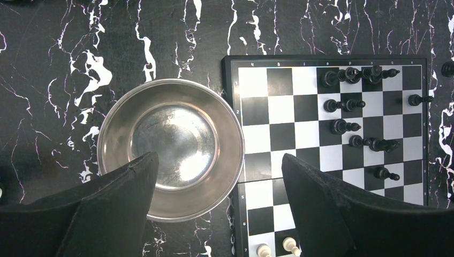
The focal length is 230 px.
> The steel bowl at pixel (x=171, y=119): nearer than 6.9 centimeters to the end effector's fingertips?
no
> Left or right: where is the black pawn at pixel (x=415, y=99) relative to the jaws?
right
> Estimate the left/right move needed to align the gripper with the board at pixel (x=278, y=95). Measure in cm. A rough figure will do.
right: 7 centimeters
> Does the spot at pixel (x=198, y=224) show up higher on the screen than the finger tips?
no
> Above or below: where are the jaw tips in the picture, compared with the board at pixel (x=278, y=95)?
below
